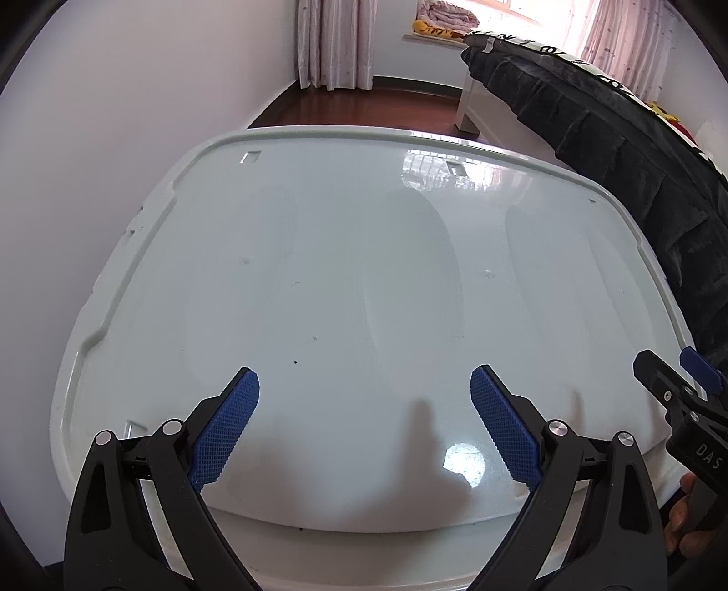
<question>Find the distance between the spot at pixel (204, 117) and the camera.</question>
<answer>62.1 cm</answer>
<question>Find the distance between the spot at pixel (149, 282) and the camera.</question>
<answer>16.5 cm</answer>
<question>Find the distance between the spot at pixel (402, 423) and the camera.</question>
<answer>13.1 cm</answer>
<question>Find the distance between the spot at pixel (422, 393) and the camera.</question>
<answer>14.0 cm</answer>
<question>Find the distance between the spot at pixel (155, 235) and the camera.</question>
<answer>19.2 cm</answer>
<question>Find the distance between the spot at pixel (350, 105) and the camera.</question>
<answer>141.3 cm</answer>
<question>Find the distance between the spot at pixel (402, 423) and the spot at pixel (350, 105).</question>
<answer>177.5 cm</answer>
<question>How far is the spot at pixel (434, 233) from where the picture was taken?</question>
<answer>20.9 cm</answer>
